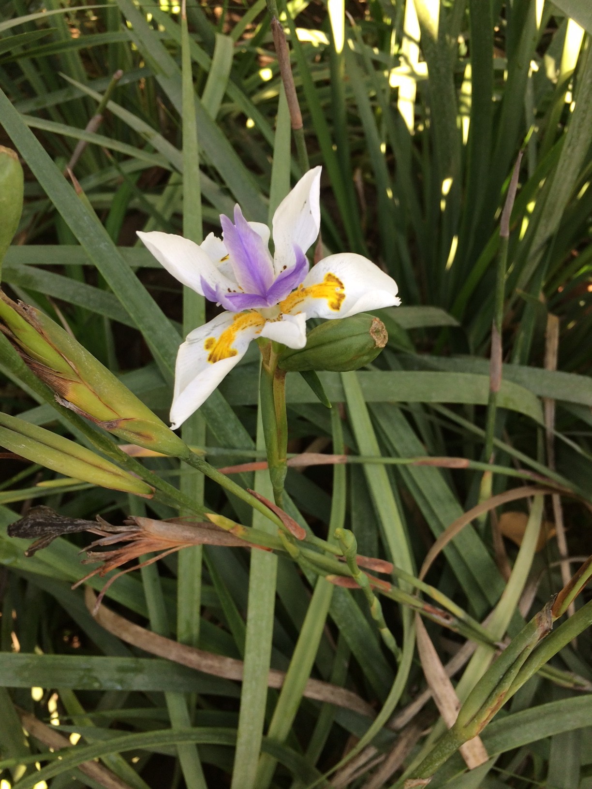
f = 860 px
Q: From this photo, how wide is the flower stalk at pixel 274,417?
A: To fit around the flower stalk at pixel 274,417, the fingers should spread 6 millimeters.
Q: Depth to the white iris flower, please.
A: The picture puts the white iris flower at a depth of 236 millimeters.
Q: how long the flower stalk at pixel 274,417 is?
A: The maximum extent of the flower stalk at pixel 274,417 is roughly 43 millimeters.
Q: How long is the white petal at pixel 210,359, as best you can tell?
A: The physical length of the white petal at pixel 210,359 comes to roughly 36 millimeters.
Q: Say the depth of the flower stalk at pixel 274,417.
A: The flower stalk at pixel 274,417 appears at a camera distance of 223 millimeters.
